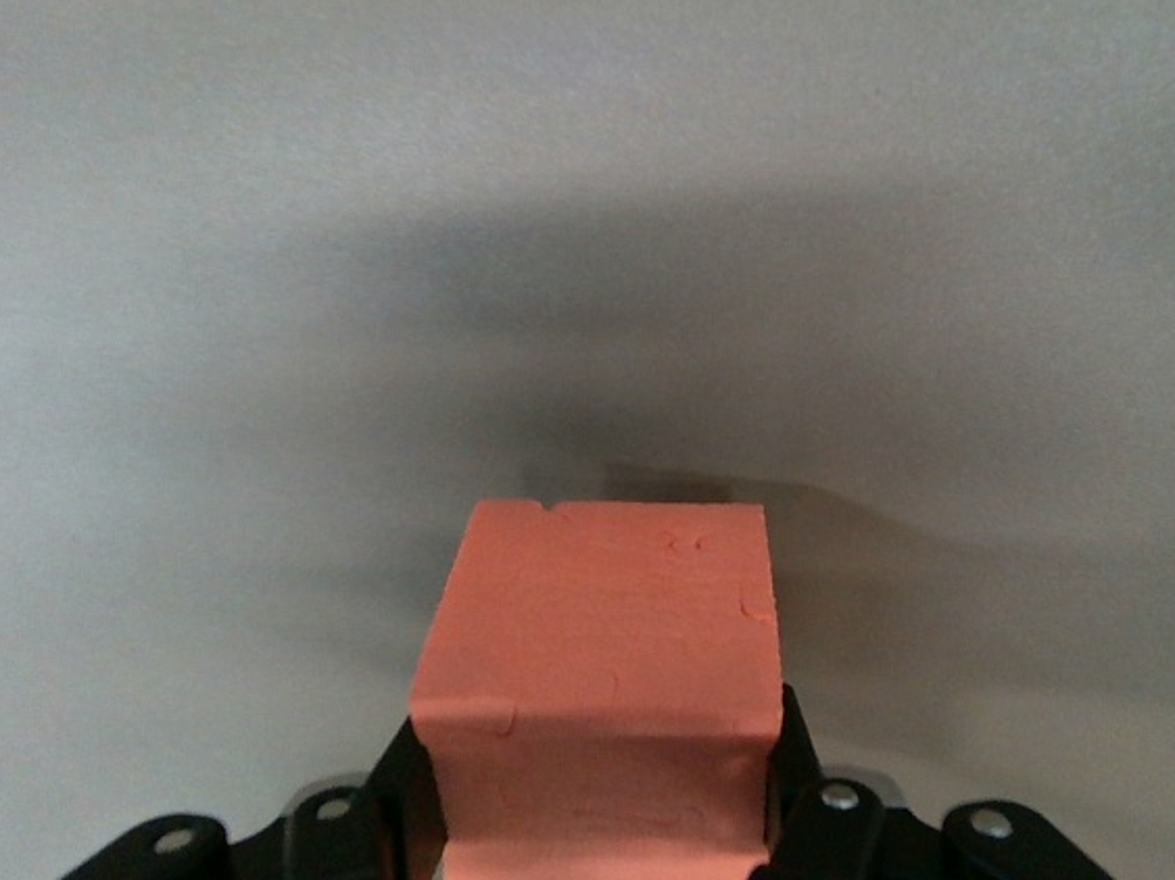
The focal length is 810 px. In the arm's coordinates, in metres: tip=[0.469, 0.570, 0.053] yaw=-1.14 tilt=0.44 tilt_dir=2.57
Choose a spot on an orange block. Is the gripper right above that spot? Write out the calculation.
Orange block: pixel (606, 637)
Going straight down, the gripper lands at: (609, 724)
Offset right in the picture ~ 0.007 m
Offset up in the picture ~ 0.033 m
Picture right, in the arm's axes = (cos(yaw), sin(yaw)) = (cos(-1.14), sin(-1.14)) = (0.418, -0.909)
Picture up, in the arm's axes = (-sin(yaw), cos(yaw)) = (0.909, 0.418)
Move = offset right * picture right + offset up * picture up = 0.007 * (0.418, -0.909) + 0.033 * (0.909, 0.418) = (0.033, 0.007) m
Goal = tip + move = (0.469, 0.570) + (0.033, 0.007) = (0.502, 0.577) m
Length of the move = sqrt(0.033**2 + 0.007**2) = 0.034 m
Lined up (within 0.02 m)? 0.034 >= 0.02, so no
